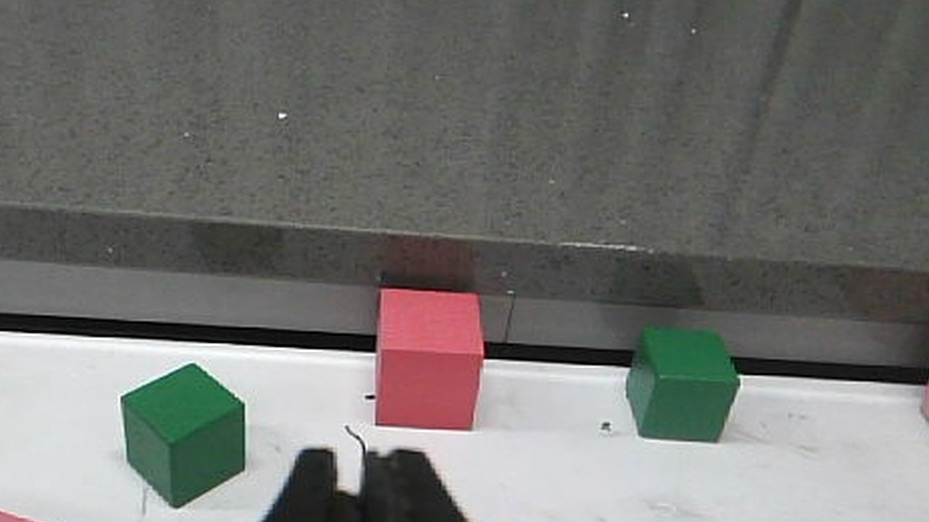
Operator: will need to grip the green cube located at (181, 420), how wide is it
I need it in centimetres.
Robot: I'd put it at 7.1 cm.
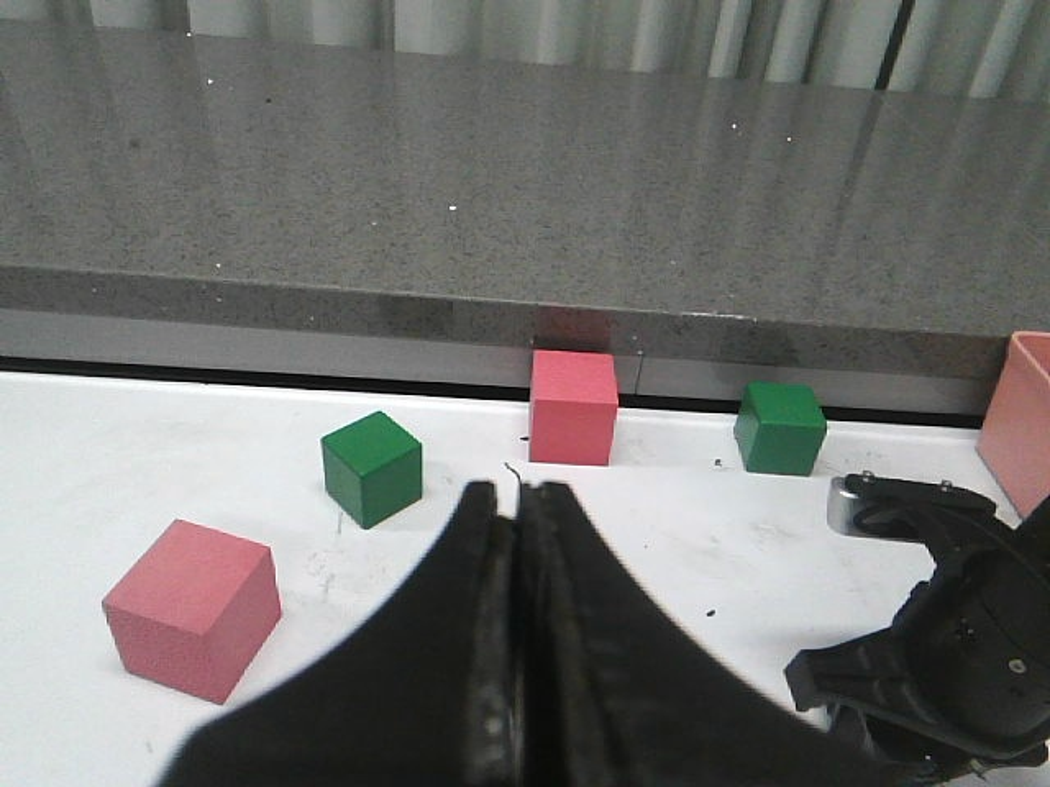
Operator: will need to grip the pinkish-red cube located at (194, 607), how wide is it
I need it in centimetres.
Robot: I'd put it at 7.9 cm.
